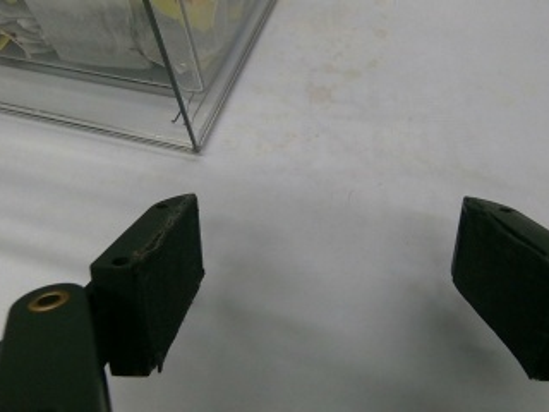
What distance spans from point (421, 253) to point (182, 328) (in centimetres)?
7.7

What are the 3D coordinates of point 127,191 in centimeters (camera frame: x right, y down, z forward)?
(-5.2, -0.5, 13.5)

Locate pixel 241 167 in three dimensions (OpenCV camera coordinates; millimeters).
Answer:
(-12, -14, 138)

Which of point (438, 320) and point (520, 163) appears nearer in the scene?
point (438, 320)

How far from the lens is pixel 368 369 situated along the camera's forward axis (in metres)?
0.102

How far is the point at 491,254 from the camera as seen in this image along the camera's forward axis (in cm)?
7.6

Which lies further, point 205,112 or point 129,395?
point 205,112

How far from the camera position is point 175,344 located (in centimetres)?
10.8

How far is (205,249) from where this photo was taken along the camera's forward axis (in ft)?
0.402

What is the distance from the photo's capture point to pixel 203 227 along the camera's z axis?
12.7 centimetres

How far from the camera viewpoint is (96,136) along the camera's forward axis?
149 millimetres

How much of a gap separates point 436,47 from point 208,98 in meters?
0.106

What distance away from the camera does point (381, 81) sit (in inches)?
6.19

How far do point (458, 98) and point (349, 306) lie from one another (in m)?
0.101

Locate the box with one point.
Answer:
(191, 103)

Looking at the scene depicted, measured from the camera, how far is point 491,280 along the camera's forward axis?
7.6cm

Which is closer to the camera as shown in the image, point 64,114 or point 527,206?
point 527,206

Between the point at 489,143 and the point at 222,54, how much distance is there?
118mm
